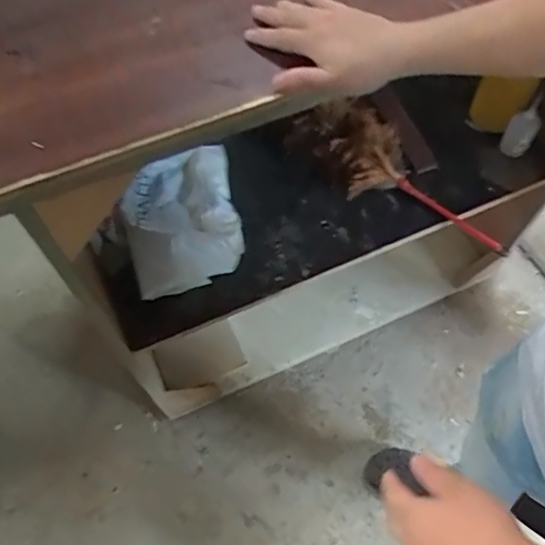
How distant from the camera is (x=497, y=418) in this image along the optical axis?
1.885 ft

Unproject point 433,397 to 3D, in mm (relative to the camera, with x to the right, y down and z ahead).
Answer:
(387, 301, 1269)

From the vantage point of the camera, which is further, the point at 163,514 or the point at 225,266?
the point at 163,514

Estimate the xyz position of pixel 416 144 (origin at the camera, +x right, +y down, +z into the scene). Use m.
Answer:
(0.275, -0.245, 1.009)

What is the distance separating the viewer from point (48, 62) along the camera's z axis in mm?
545

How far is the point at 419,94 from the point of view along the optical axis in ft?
3.409

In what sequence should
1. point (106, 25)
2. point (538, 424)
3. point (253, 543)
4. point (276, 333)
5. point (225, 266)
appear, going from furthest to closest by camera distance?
point (276, 333), point (253, 543), point (225, 266), point (106, 25), point (538, 424)

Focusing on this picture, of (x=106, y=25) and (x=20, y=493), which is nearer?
(x=106, y=25)

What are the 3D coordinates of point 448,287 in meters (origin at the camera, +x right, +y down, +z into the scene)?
(0.456, 0.040, 1.370)

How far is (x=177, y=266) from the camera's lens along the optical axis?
872 millimetres

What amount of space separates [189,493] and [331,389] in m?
0.405

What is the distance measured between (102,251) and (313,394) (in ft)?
2.093

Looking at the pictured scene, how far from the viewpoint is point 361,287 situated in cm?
133.3

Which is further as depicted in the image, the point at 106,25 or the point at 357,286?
the point at 357,286

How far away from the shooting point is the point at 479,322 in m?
1.352

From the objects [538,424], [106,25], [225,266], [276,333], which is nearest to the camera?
[538,424]

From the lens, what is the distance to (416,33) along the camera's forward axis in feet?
1.593

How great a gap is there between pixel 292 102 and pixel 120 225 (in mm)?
483

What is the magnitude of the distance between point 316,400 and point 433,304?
396 millimetres

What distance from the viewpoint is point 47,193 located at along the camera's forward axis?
0.478 meters

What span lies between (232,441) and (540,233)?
93.9 centimetres

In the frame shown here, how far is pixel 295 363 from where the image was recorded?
1.275 metres

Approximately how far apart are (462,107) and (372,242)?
343 mm
